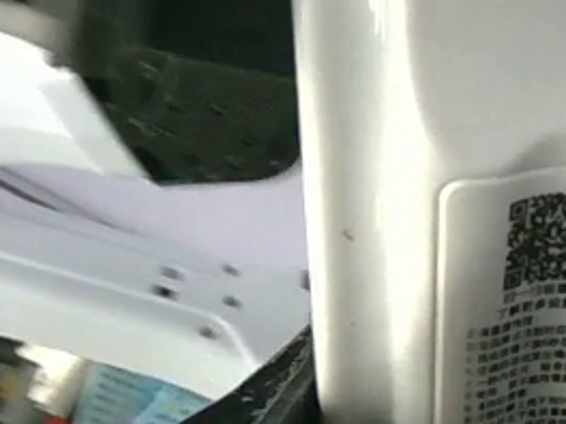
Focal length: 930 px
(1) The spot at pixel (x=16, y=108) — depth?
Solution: Estimated at 32.5 cm.
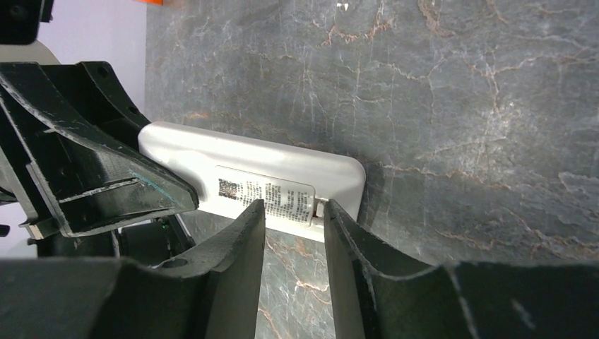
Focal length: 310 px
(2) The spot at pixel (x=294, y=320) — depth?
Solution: Estimated at 22.6 cm.
